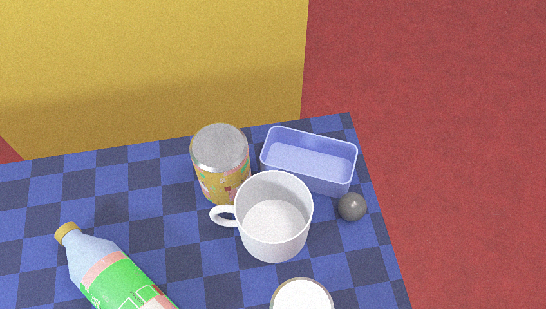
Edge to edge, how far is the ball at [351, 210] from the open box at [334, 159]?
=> About 0.5 centimetres
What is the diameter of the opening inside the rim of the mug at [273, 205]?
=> About 9.4 centimetres
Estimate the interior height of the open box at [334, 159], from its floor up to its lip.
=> About 4.4 centimetres
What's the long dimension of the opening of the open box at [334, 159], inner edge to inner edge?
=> About 12.7 centimetres
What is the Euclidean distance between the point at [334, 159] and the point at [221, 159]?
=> About 19.8 centimetres
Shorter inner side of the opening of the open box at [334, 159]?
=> About 6.4 centimetres
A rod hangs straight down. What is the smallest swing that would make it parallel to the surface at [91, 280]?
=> About 65 degrees
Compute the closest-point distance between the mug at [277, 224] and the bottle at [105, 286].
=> About 10.5 centimetres
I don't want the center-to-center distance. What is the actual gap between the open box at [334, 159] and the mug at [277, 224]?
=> About 2.3 centimetres
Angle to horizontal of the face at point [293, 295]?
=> About 0 degrees
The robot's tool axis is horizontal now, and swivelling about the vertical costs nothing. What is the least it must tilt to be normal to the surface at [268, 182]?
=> About 1 degree
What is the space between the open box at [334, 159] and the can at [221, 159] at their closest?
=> About 1.5 centimetres
